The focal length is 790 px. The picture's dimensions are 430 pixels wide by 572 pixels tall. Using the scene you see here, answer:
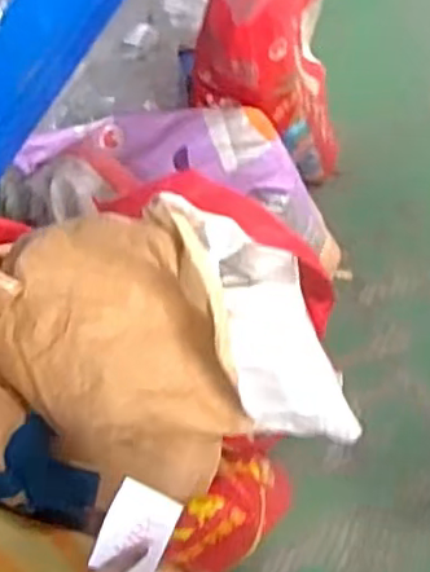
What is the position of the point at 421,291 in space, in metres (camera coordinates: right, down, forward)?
(0.426, 0.014, 1.628)

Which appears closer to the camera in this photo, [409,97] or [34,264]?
[34,264]

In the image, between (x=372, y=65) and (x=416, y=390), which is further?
(x=372, y=65)

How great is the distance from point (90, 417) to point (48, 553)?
20.7 cm

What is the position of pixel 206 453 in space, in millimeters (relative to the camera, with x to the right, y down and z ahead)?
(-12, 245, 1130)

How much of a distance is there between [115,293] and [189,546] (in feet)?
1.49

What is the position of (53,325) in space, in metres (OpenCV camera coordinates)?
(-0.183, 0.046, 0.895)

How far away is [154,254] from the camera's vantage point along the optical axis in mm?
786

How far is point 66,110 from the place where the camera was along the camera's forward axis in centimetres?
149.1

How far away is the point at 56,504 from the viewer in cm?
98.1

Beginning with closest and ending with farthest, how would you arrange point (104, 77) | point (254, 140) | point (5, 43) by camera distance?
point (5, 43), point (254, 140), point (104, 77)

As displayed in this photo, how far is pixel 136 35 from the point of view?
61.80 inches

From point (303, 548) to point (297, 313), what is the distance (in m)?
0.68

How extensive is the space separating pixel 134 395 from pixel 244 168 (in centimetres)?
59.9

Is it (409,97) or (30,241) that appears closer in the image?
(30,241)

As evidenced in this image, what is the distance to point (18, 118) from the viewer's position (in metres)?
1.12

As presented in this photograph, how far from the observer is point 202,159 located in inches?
53.87

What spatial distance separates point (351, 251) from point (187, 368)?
94.6 centimetres

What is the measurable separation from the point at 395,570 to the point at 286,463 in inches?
11.23

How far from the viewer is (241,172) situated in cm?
134.9

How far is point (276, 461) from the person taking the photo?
1.43 meters

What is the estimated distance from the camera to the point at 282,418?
816 mm

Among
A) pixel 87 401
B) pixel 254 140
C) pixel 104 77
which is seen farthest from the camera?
pixel 104 77
